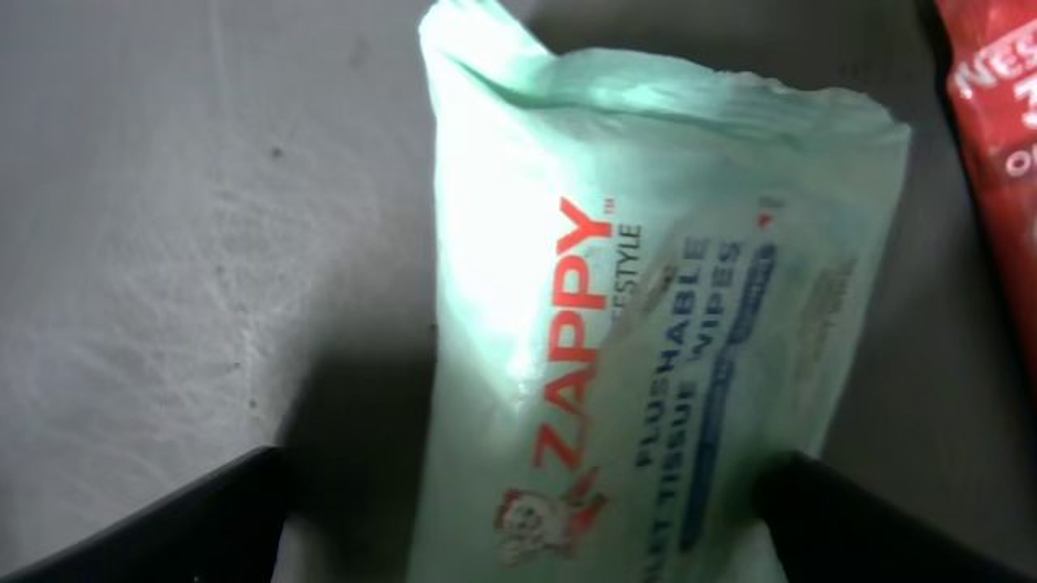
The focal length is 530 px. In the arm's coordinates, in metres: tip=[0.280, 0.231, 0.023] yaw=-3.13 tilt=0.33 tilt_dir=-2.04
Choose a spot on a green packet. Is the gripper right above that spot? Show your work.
Green packet: at (668, 191)
Spot straight below the gripper: (516, 478)
Gap right in the image ≈ 0.018 m
Gap up in the image ≈ 0.051 m
Image right, in the arm's axes = (cos(yaw), sin(yaw)) = (cos(-3.13), sin(-3.13)) = (-1.000, -0.012)
Image up, in the arm's axes = (-sin(yaw), cos(yaw)) = (0.012, -1.000)
Move = gap right · image right + gap up · image up = 0.018 · (-1.000, -0.012) + 0.051 · (0.012, -1.000) = (-0.017, -0.051) m
Goal = tip + move = (0.280, 0.231) + (-0.017, -0.051) = (0.263, 0.180) m
Length of the move = √((-0.017)² + (-0.051)²) = 0.054 m
Lined up (within 0.02 m)? 0.054 ≥ 0.02, so no
